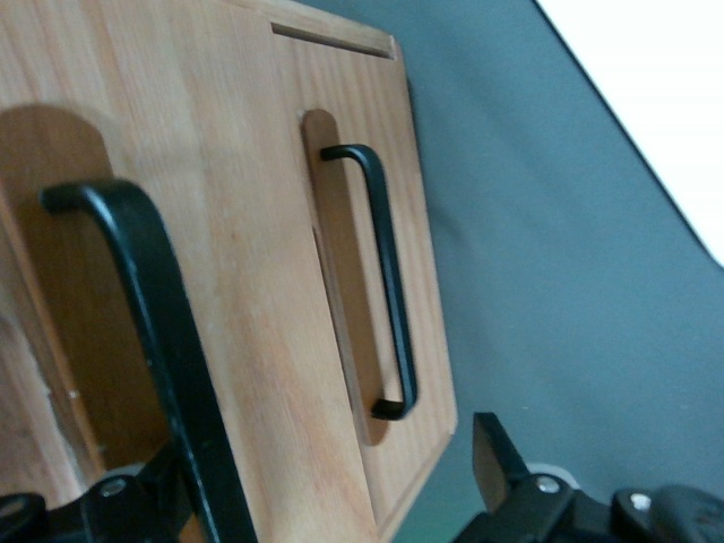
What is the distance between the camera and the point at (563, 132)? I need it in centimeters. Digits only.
29.7
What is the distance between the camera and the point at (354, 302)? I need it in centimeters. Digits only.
26.6
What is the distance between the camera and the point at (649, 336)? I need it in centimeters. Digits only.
30.7
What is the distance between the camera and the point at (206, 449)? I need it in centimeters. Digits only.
11.2
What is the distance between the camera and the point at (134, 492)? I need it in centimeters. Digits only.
9.8
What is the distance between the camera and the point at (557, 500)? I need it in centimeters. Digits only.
9.0
